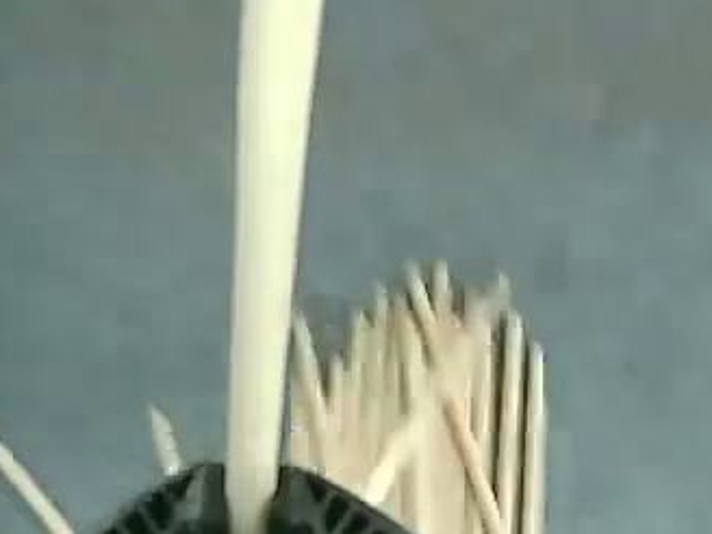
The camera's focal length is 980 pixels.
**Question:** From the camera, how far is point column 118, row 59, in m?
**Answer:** Its depth is about 0.380 m.

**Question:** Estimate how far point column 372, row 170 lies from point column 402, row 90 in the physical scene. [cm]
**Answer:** Roughly 3.7 cm in a straight line.

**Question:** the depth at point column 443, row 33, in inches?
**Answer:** It's roughly 15.5 in from the lens.

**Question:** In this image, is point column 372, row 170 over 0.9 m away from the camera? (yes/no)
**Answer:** No

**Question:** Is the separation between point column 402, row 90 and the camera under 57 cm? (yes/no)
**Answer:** Yes

